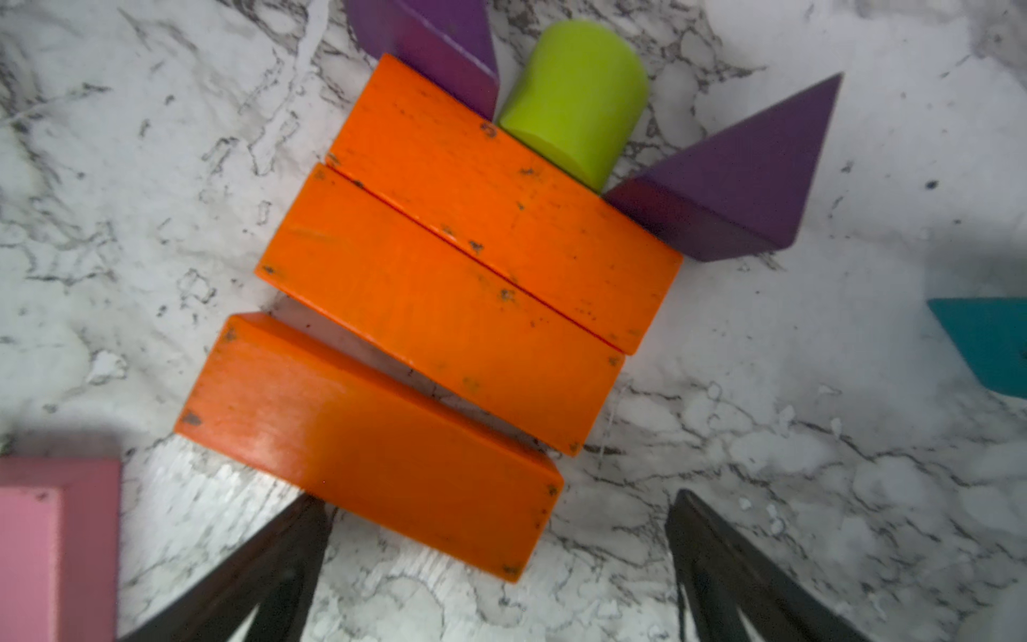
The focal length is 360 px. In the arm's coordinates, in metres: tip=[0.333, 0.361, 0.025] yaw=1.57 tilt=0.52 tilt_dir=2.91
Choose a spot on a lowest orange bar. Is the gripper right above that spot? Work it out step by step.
Lowest orange bar: at (286, 406)
Where the gripper would land: (505, 520)
Gap right in the image ≈ -0.051 m
Gap up in the image ≈ 0.031 m
Image right, in the arm's axes = (cos(yaw), sin(yaw)) = (cos(1.57), sin(1.57)) = (0.001, 1.000)
Image up, in the arm's axes = (-sin(yaw), cos(yaw)) = (-1.000, 0.001)
Move = gap right * image right + gap up * image up = -0.051 * (0.001, 1.000) + 0.031 * (-1.000, 0.001) = (-0.031, -0.051) m
Target = tip + move = (0.333, 0.361) + (-0.031, -0.051) = (0.302, 0.310) m
Length of the move = sqrt((-0.031)^2 + (-0.051)^2) = 0.060 m
Lined up (within 0.02 m)? 0.060 >= 0.02, so no
